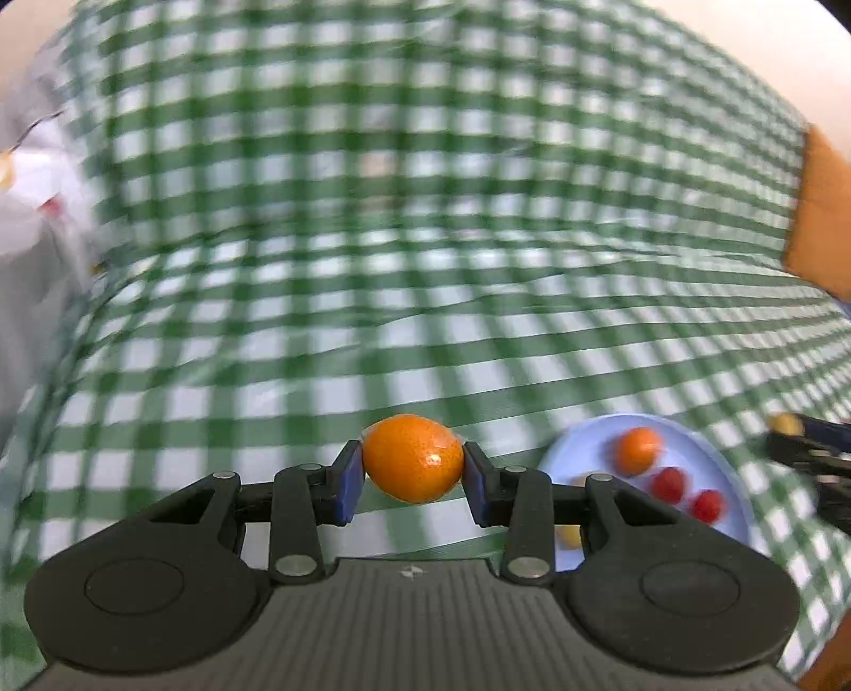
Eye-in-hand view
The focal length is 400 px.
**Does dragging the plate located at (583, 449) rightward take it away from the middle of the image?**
Yes.

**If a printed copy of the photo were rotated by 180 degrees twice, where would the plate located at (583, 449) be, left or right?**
Right.

